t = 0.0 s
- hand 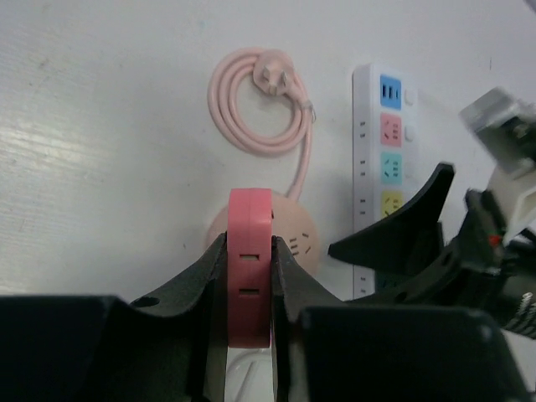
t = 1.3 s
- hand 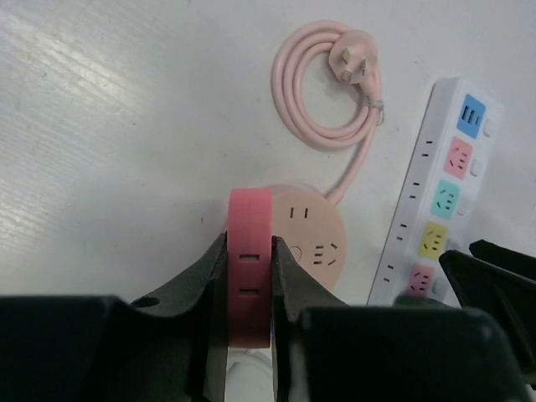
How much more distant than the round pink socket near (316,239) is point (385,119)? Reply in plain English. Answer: Looks like 4.9 centimetres.
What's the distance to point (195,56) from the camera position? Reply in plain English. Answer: Looks like 22.1 centimetres.
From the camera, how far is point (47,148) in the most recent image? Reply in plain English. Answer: That's 19.3 centimetres.
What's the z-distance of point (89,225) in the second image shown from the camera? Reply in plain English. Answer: Point (89,225) in the second image shown sits about 20.9 centimetres away.
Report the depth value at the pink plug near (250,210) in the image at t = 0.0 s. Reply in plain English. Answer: Maybe 12.2 centimetres.
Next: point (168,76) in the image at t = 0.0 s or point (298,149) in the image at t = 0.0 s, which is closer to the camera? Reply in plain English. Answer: Point (168,76) in the image at t = 0.0 s is nearer.
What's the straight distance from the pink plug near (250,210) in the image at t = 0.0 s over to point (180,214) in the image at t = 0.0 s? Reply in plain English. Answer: I get 16.1 centimetres.
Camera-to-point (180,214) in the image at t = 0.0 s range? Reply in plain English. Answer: 26.9 centimetres from the camera.
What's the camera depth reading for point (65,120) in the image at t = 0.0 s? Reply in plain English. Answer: Approximately 22.9 centimetres.
